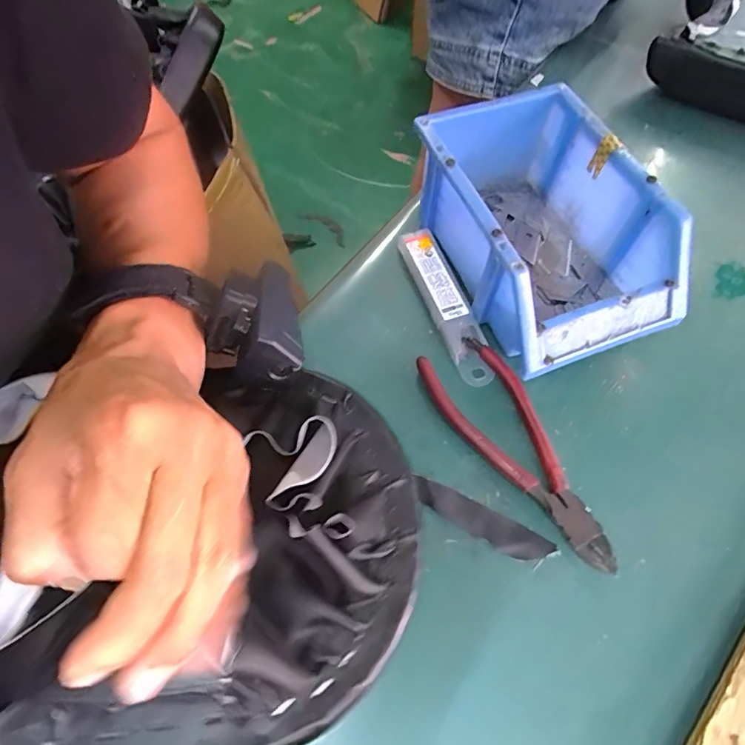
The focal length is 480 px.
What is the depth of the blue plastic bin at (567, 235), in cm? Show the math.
Edges: (508, 97), (603, 350)
Real size parallel to the image plane: about 18.3 cm
Size in the image = sqrt((603 - 508)^2 + (350 - 97)^2) = 270 px
Distance from the camera = focal length * real size / size in the image = 480 * 18.3 / 270 = 32.5 cm
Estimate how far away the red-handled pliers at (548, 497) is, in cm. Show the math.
Edges: (422, 355), (612, 573)
Real size parallel to the image plane: about 17.3 cm
Size in the image = sqrt((612 - 422)^2 + (573 - 355)^2) = 289 px
Distance from the camera = focal length * real size / size in the image = 480 * 17.3 / 289 = 28.7 cm
